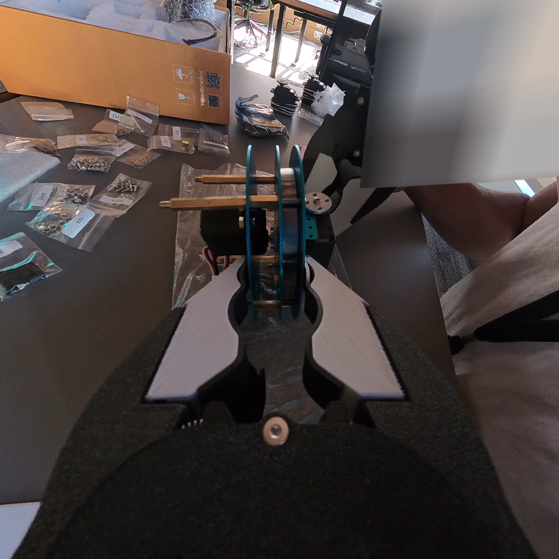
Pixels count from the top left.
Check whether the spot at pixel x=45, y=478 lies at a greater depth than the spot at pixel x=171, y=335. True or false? True.
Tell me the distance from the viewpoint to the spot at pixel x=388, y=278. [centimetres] The camera is 26.4 centimetres from the spot at pixel x=388, y=278.
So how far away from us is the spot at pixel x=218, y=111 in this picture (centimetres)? I'd say 35.8 centimetres.
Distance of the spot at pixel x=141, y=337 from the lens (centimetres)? Close to 17.5 centimetres.
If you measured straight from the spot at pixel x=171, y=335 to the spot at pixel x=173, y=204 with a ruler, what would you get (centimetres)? Roughly 7.2 centimetres.
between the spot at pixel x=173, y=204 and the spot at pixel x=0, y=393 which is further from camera It would be the spot at pixel x=0, y=393.
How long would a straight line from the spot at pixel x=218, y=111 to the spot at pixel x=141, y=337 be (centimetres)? I get 35.1 centimetres.
